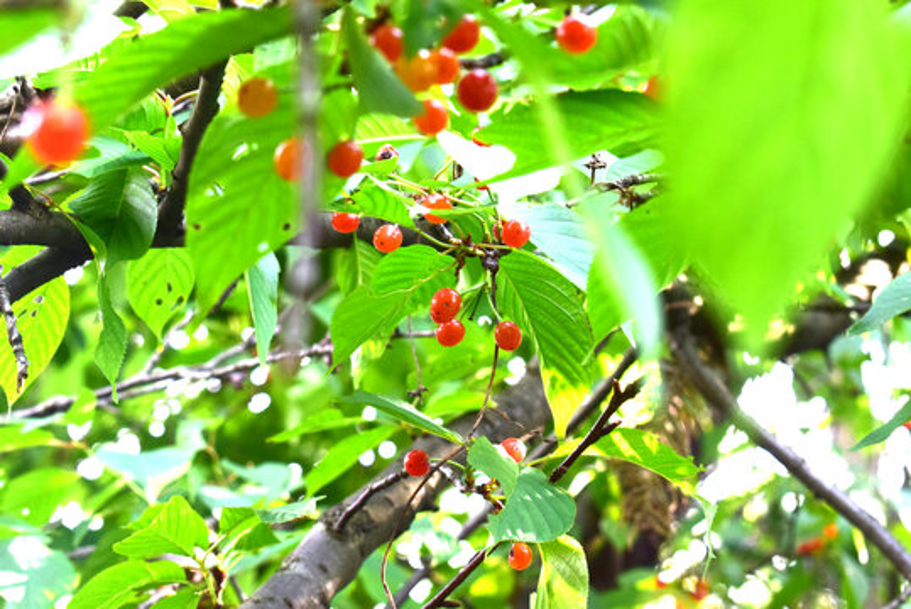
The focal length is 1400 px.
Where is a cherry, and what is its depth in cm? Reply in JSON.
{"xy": [58, 132], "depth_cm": 30.5}
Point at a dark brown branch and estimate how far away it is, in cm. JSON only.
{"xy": [190, 151], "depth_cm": 42.2}
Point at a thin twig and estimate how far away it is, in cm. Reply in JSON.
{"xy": [599, 425], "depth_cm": 49.9}
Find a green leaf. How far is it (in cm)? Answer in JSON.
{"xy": [174, 58], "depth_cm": 31.0}
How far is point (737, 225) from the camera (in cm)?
25.4
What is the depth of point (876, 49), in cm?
25.3
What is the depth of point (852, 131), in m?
0.253
